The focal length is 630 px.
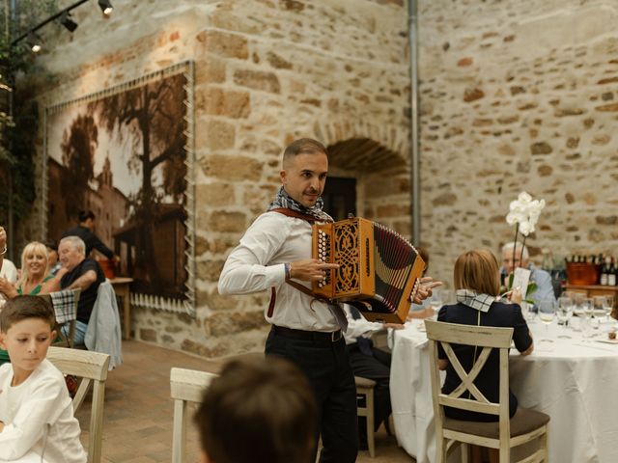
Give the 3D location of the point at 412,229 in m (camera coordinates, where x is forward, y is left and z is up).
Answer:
(7.88, -1.30, 0.03)

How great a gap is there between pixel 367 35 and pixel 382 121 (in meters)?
1.02

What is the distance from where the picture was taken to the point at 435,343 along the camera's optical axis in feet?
9.91

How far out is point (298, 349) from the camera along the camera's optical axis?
2305mm

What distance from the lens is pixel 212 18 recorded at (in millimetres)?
6020

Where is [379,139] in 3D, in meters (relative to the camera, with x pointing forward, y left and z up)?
(7.46, -0.84, 1.10)

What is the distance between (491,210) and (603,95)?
168 centimetres

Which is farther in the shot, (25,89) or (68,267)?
(25,89)

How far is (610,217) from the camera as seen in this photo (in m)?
6.29

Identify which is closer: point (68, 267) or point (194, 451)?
point (194, 451)

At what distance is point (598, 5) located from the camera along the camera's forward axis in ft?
20.8

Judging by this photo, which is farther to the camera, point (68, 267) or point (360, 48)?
point (360, 48)

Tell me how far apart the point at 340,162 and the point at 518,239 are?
7.88 ft

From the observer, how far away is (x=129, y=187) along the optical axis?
22.5ft

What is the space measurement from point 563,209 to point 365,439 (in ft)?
13.0

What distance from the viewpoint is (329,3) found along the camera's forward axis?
22.9ft

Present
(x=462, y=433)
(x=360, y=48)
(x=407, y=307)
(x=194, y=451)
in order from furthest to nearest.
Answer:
1. (x=360, y=48)
2. (x=194, y=451)
3. (x=462, y=433)
4. (x=407, y=307)

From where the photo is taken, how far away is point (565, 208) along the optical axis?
660 cm

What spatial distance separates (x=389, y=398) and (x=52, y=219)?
585cm

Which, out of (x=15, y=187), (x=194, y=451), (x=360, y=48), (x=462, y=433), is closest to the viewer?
(x=462, y=433)

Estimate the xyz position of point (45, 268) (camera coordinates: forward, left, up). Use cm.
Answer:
(443, 186, -26)

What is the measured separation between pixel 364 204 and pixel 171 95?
308 centimetres

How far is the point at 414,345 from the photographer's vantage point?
3.50 metres
